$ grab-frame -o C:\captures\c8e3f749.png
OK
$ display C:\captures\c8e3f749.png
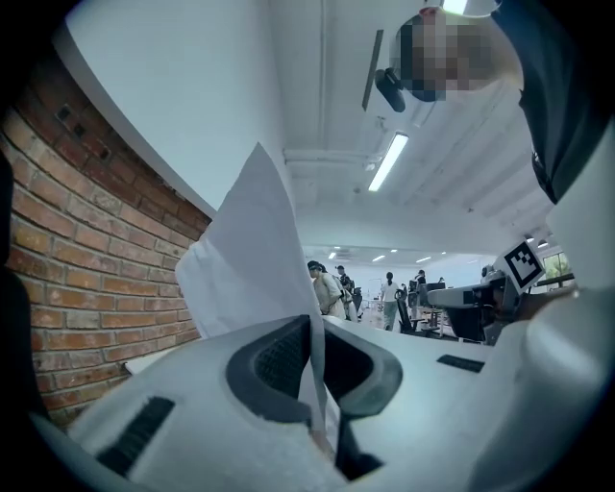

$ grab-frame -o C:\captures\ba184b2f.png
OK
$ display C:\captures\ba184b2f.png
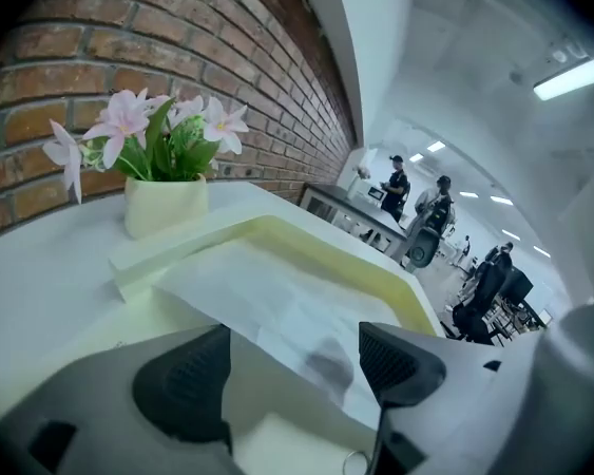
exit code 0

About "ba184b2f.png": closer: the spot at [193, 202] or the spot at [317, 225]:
the spot at [193, 202]
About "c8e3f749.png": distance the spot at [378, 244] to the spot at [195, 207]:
3.6 m
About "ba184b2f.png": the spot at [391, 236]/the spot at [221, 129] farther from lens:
the spot at [391, 236]
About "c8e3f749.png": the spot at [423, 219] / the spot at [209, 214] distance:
4.5 m
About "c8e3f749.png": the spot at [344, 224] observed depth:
3.5 m
